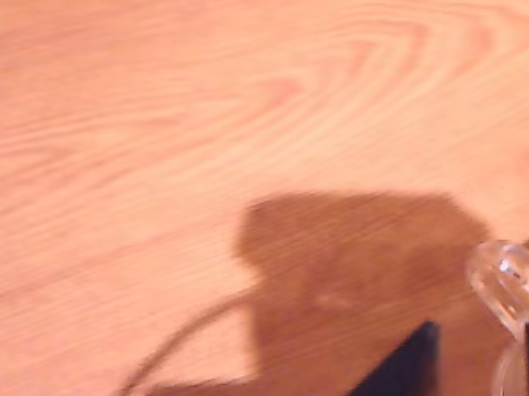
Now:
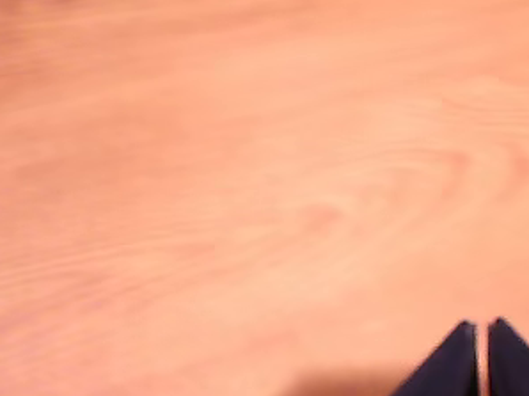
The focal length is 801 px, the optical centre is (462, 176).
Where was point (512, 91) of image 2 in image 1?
out of view
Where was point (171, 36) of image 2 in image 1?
out of view
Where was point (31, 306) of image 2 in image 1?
[0, 181]
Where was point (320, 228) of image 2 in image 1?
[282, 102]
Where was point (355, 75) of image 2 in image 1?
out of view
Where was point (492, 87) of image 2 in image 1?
out of view
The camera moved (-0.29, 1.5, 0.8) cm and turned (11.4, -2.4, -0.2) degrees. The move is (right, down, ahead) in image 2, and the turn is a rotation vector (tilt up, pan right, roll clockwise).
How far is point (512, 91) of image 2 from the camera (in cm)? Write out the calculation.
Match in image 1: out of view, so can't triangulate
Estimated depth ≈ 38.4 cm
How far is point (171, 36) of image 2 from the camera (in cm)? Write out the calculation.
Match in image 1: out of view, so can't triangulate
Estimated depth ≈ 39.3 cm
